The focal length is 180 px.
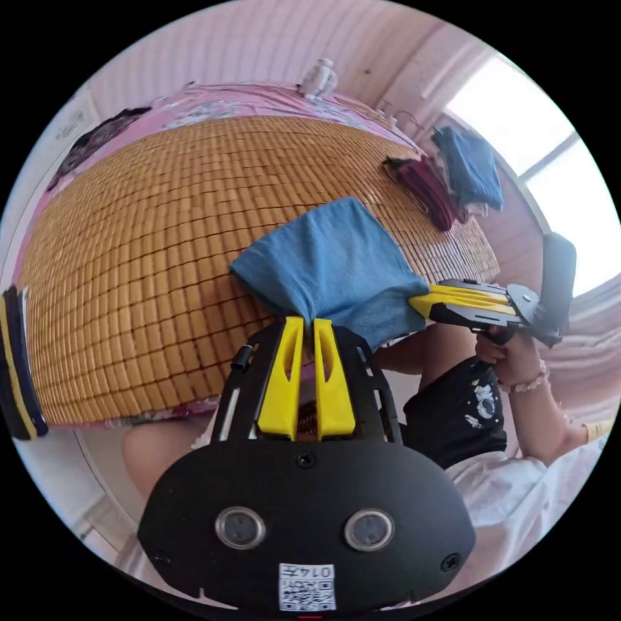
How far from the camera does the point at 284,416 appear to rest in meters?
0.06

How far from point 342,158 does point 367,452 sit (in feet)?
2.25

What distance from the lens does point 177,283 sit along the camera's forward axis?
23.7 cm

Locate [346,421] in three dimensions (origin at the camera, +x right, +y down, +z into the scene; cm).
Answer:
(1.3, 4.0, 6.2)

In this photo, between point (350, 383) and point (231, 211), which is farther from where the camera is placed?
point (231, 211)

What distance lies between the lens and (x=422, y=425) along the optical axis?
0.28 m

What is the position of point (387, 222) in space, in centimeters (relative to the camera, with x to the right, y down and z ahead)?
(19.6, -24.3, 41.4)

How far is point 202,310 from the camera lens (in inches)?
9.53

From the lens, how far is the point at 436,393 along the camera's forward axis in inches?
11.66

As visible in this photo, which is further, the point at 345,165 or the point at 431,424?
the point at 345,165

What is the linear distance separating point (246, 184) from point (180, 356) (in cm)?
36.8

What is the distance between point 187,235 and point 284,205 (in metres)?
0.20

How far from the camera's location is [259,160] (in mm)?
356

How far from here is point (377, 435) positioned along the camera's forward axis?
0.184 ft

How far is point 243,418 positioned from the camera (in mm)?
61

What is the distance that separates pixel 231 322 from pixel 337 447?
0.24 m

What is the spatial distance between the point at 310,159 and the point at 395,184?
12.11 inches

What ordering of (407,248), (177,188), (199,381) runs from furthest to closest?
(407,248) → (177,188) → (199,381)

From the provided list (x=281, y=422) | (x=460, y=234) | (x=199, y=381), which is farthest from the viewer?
(x=460, y=234)

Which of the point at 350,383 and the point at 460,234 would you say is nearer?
the point at 350,383

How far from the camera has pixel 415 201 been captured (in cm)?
48.4

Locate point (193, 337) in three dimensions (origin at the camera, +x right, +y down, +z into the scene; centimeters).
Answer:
(-17.1, 3.0, 22.8)

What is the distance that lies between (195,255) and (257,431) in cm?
29.8
